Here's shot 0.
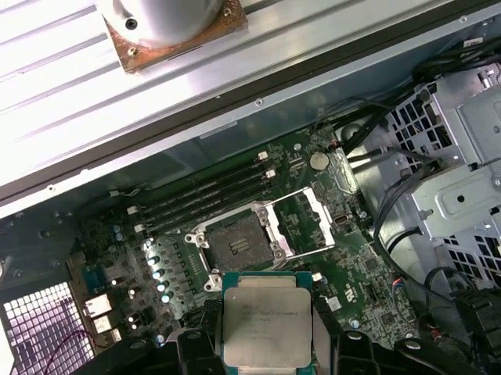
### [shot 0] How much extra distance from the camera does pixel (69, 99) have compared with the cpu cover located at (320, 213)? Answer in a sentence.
My estimate is 3.2 in.

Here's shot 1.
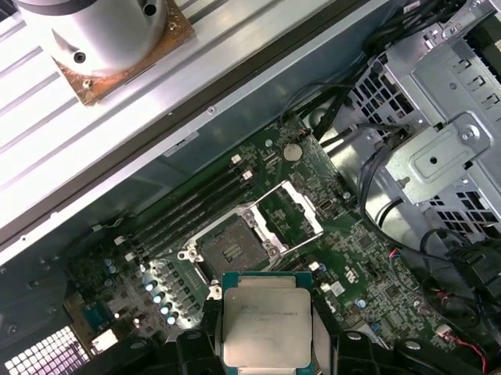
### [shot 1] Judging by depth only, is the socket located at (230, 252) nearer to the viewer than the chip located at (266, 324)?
No

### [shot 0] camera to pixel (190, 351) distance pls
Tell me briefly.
3.9 in or so.

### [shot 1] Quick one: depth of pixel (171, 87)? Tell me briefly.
About 14.4 in from the camera.

